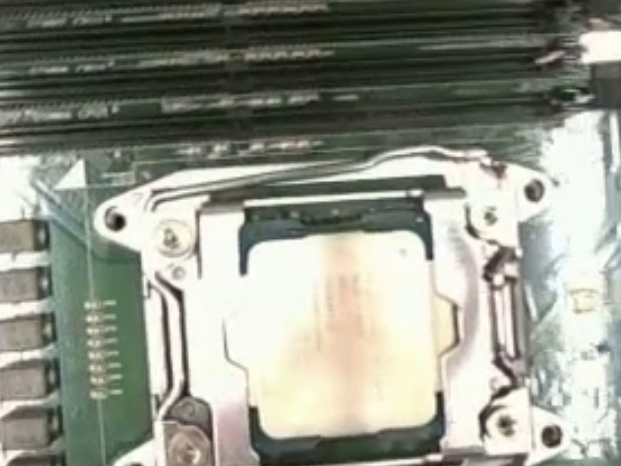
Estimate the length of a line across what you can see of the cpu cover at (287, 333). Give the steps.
Actual size ~ 8.3 cm
Edge pixels: (146, 344), (523, 316)
Size in pixels = sqrt((523 - 146)**2 + (344 - 316)**2) = 378 px
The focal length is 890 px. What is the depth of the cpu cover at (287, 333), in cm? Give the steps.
Depth = focal length * actual size / size in pixels = 890 * 8.3 / 378 = 19.5 cm
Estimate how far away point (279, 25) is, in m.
0.196
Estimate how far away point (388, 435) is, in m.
0.195
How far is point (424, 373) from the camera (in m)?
0.193
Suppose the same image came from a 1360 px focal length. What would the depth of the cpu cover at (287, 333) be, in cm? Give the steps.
Depth = focal length * actual size / size in pixels = 1360 * 8.3 / 378 = 29.9 cm
